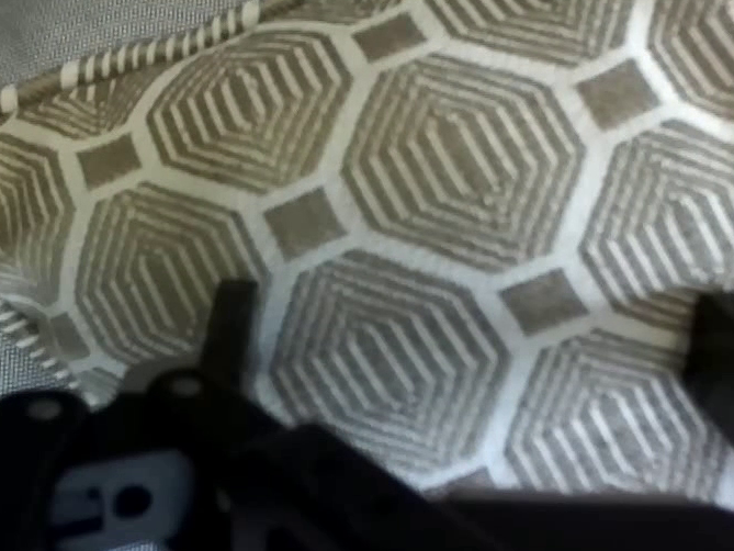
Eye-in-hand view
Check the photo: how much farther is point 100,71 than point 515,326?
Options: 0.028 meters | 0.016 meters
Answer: 0.028 meters
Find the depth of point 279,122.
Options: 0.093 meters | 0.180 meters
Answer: 0.180 meters
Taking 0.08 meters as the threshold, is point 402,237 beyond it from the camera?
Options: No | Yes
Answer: Yes
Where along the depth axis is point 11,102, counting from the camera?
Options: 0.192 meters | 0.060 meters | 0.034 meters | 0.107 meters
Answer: 0.192 meters
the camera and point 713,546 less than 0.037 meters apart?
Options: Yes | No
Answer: No
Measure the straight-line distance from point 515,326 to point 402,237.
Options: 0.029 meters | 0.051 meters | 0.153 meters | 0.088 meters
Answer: 0.029 meters
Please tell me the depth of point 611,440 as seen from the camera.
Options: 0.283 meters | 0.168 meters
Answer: 0.168 meters
